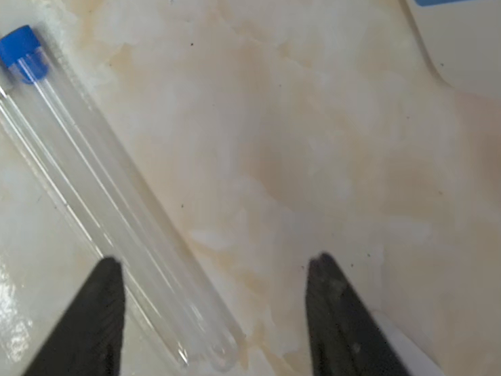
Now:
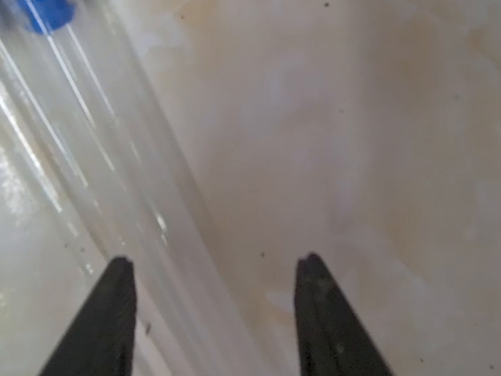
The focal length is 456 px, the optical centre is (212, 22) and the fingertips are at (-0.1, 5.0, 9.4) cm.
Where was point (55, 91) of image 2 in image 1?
[43, 120]
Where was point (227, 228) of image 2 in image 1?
[157, 190]
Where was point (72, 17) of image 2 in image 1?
[47, 72]
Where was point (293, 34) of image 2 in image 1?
[176, 64]
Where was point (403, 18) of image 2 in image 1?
[237, 45]
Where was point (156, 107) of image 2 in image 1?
[103, 120]
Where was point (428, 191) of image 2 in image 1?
[278, 147]
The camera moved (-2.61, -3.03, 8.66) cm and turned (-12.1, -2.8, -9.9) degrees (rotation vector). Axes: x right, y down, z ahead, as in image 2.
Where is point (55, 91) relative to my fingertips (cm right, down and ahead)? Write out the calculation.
In image 1: (43, 120)
Lens distortion: small
Corrected for the turn = (43, 120) rotated by (12.1, 2.8, 9.9) degrees = (65, -6)
Disparity in y = -6 − 91 = -97 px
Pixels from centre = -6 − 22 = -28 px
Depth = (focal length × move down − pixels from centre × move ahead) / disparity = (456 × (-3.03) − (-28) × 8.66) / (-97) = (-1381.68 − (-242.48)) / (-97) = -1139.2 / (-97) = 11.7 cm
Right of the camera = (x − centre x) × depth / focal length = (55 − 212) × 11.7 / 456 = -4.0 cm
Down from the camera = (y − centre y) × depth / focal length = (91 − 22) × 11.7 / 456 = 1.8 cm
From the fingertips = (right, down, depth) − fingertips = (-4.0, 1.8, 11.7) − (-0.1, 5.0, 9.4) = (-3.9, -3.2, 2.3) cm
Between the fingers? no
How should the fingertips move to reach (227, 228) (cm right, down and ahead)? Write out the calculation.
In image 1: (157, 190)
Lens distortion: small
Corrected for the turn = (157, 190) rotated by (12.1, 2.8, 9.9) degrees = (163, 78)
Disparity in y = 78 − 228 = -150 px
Pixels from centre = 78 − 22 = 56 px
Depth = (focal length × move down − pixels from centre × move ahead) / disparity = (456 × (-3.03) − 56 × 8.66) / (-150) = (-1381.68 − 484.96) / (-150) = -1866.64 / (-150) = 12.4 cm
Right of the camera ≈ 0.4 cm
Down from the camera ≈ 5.2 cm
From the fingertips = (right, down, depth) − fingertips = (0.4, 5.2, 12.4) − (-0.1, 5.0, 9.4) = (0.5, 0.2, 3.0) cm
Between the fingers? no
